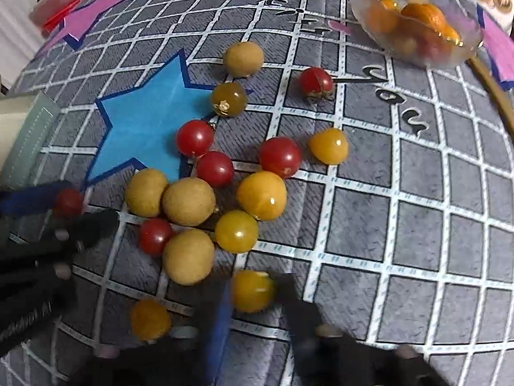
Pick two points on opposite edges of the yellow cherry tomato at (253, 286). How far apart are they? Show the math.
Physical span ≈ 2.0 cm
Edges: (253, 270), (253, 313)
Apparent span = 313 - 270 = 43 px
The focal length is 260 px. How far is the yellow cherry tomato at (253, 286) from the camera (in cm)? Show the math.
Distance from the camera = focal length * physical span / apparent span = 260 * 2.0 / 43 = 12.1 cm
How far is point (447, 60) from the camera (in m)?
0.127
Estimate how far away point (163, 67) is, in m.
0.177
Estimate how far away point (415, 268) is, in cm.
12.2
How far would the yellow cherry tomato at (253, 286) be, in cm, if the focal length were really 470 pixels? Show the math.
Distance from the camera = focal length * physical span / apparent span = 470 * 2.0 / 43 = 21.9 cm
